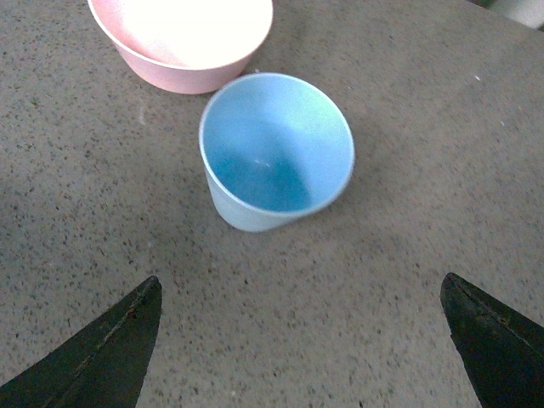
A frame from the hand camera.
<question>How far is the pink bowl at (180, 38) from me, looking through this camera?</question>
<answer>I'd estimate 0.262 m.</answer>
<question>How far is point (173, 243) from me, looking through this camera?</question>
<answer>I'd estimate 0.217 m.</answer>
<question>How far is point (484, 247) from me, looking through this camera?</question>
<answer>I'd estimate 0.273 m.</answer>
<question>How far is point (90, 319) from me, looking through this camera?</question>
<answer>I'd estimate 0.193 m.</answer>
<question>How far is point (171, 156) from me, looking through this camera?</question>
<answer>I'd estimate 0.234 m.</answer>
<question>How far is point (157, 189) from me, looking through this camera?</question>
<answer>I'd estimate 0.225 m.</answer>
